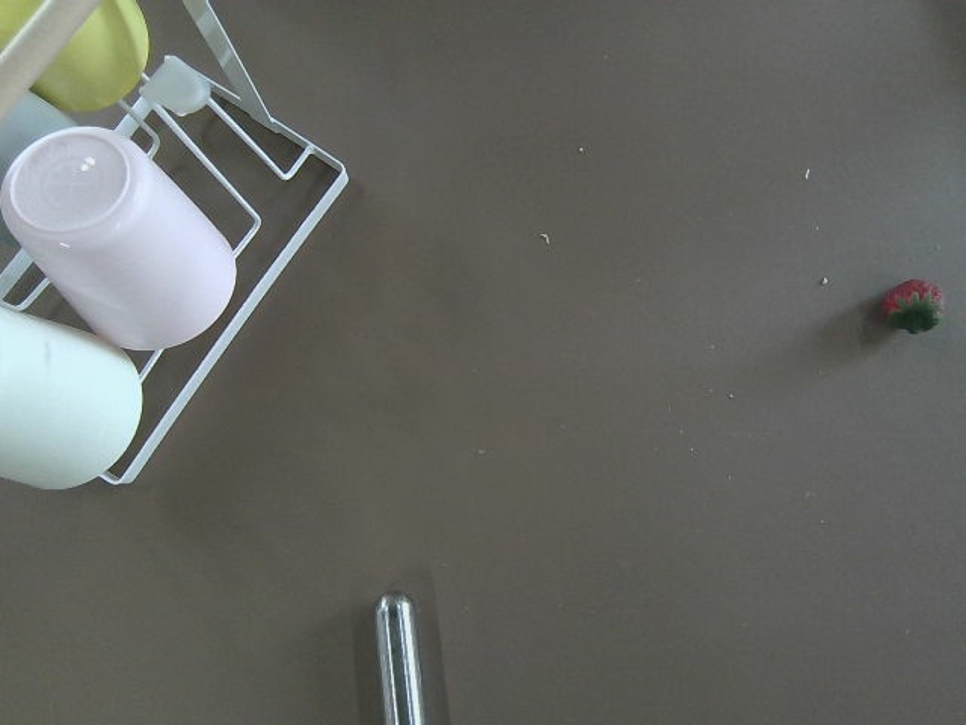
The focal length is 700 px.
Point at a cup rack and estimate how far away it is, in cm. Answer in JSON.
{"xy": [243, 94], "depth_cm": 40.4}
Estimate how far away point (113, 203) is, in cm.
26.4
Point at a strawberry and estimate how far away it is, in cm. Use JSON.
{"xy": [913, 305], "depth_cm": 41.3}
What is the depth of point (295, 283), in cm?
42.6
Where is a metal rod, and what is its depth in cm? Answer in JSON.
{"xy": [400, 672], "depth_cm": 37.9}
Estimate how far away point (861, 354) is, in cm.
43.4
